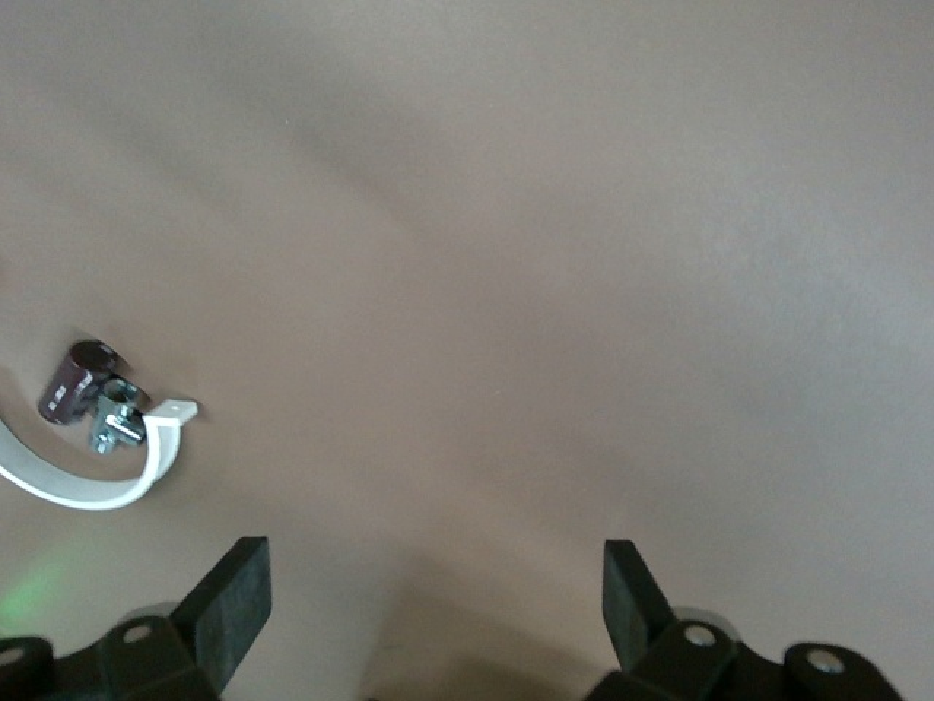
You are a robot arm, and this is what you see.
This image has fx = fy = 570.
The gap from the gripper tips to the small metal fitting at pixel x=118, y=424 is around 337 millimeters.
